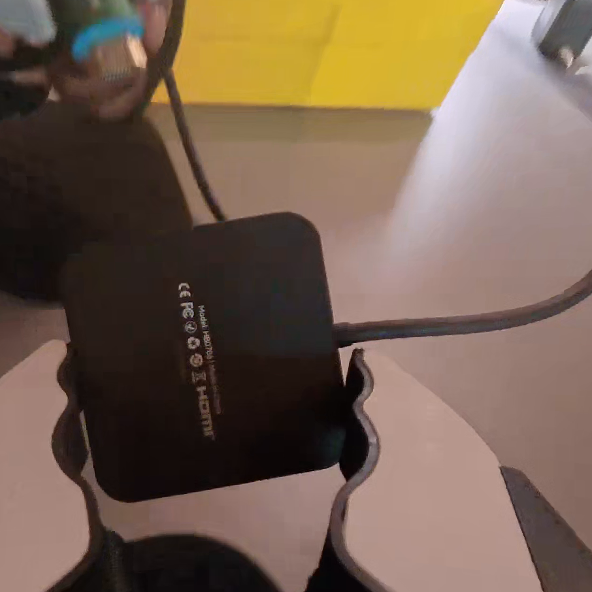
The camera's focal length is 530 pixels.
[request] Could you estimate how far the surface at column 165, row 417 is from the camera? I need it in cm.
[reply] 11.4
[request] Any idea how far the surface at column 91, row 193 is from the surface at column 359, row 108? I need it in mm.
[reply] 285
